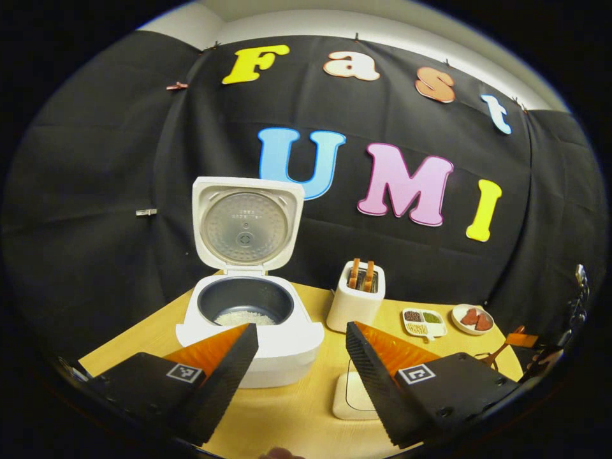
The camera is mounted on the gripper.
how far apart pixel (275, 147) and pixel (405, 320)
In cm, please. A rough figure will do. 80 cm
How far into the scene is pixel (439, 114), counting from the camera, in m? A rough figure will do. 0.56 m
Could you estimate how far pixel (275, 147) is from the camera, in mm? 693 mm
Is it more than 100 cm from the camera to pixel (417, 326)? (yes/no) no
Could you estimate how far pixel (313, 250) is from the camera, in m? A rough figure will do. 0.74 m
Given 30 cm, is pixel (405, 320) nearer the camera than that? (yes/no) no
